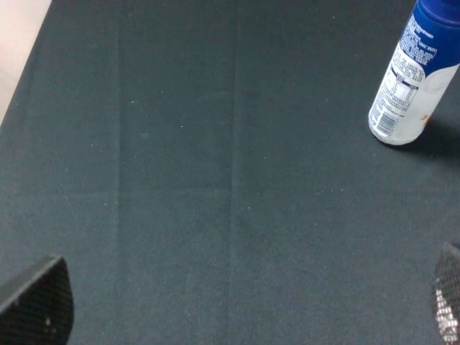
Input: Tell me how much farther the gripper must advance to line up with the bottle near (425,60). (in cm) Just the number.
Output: 22.9
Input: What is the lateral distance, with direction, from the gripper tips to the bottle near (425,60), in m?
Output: right by 0.139
